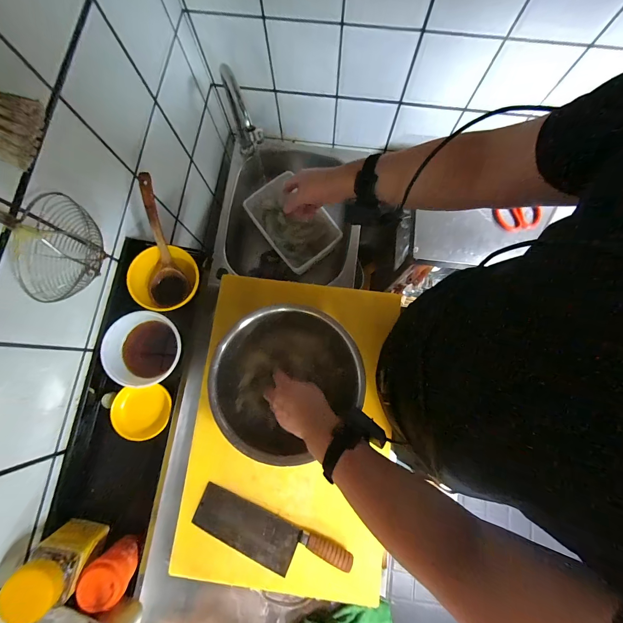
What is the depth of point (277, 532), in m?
0.514
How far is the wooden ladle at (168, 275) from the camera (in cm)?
45.9
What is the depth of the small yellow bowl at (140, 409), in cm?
46.8
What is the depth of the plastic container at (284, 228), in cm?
79.3
